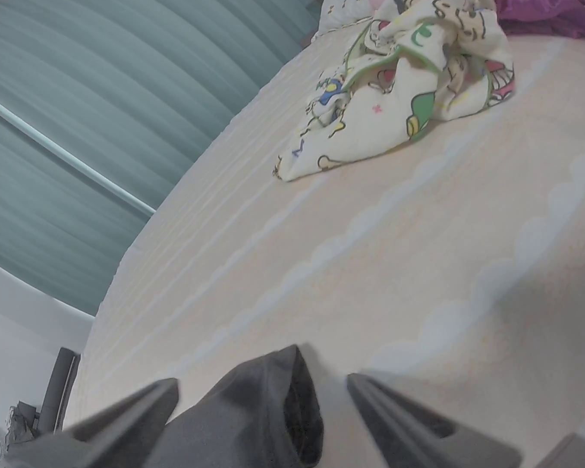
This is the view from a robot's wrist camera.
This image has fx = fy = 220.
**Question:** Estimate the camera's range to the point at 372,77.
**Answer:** 16.3 cm

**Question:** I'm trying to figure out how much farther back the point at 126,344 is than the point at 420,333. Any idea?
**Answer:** 22.3 cm

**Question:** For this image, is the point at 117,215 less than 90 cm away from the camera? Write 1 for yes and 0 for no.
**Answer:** 0

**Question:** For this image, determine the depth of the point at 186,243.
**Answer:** 36.6 cm

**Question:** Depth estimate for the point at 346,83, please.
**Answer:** 17.0 cm

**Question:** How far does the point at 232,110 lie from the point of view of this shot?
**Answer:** 123.9 cm

